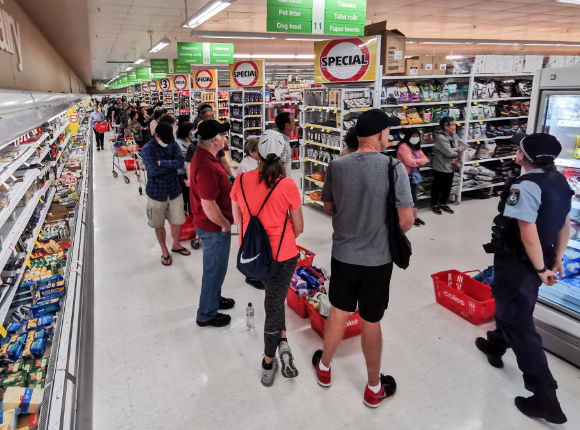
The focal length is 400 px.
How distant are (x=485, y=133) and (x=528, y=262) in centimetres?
582

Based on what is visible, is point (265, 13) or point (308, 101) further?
point (265, 13)

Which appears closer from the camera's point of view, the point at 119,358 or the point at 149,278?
the point at 119,358

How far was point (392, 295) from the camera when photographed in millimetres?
4265

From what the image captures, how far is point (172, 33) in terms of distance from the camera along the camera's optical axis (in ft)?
40.7

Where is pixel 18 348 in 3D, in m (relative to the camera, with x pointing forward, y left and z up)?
(2.74, 1.83, -0.90)

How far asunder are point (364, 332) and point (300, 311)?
1.27 metres

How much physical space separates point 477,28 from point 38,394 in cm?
1520

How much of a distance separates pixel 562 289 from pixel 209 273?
9.79 ft

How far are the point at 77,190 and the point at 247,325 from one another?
422 cm

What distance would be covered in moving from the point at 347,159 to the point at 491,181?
667 centimetres

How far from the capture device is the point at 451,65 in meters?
7.18

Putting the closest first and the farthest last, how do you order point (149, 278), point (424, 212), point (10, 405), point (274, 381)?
point (10, 405), point (274, 381), point (149, 278), point (424, 212)

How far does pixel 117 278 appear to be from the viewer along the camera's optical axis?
4768 millimetres

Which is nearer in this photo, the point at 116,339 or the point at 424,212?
the point at 116,339

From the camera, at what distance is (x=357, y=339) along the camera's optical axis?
3.49 metres

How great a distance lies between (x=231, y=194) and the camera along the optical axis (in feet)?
9.07

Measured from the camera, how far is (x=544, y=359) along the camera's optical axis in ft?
8.53

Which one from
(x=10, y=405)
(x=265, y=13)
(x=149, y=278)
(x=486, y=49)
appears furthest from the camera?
(x=486, y=49)

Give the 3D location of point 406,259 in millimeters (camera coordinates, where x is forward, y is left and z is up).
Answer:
(2390, -693, -265)

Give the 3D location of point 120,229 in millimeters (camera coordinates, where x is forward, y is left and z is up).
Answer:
(6502, 2721, -231)

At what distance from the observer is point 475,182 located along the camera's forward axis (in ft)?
25.3

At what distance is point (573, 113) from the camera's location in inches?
132
